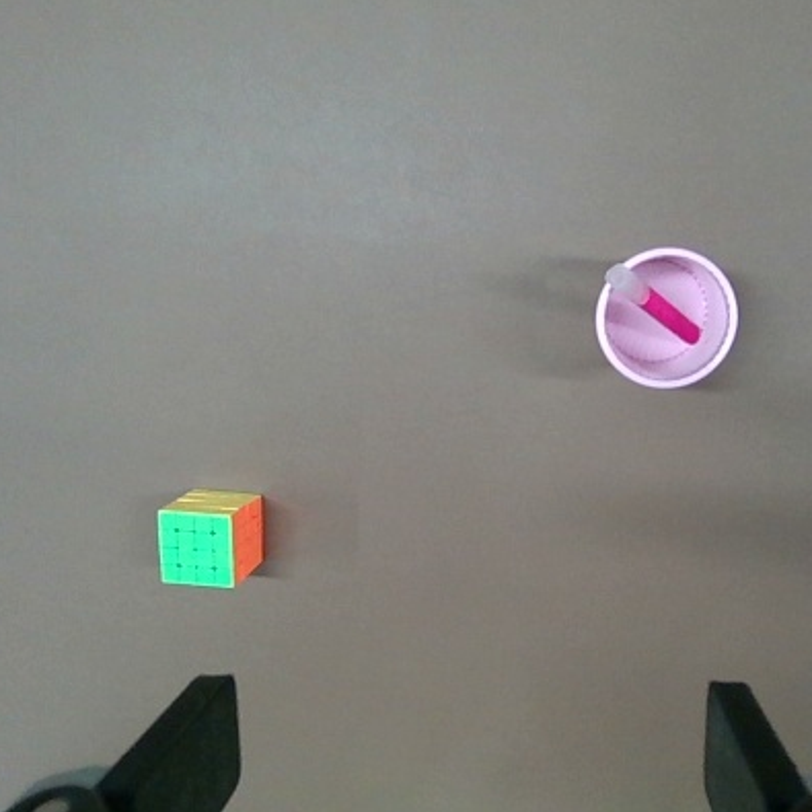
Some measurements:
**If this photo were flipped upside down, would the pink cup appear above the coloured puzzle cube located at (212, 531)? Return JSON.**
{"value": "no"}

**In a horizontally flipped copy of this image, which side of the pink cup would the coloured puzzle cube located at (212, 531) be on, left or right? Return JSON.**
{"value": "right"}

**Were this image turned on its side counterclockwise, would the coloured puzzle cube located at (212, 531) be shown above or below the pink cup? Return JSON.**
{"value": "below"}

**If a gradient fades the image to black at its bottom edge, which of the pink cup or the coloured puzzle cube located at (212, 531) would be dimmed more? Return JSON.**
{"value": "the coloured puzzle cube"}

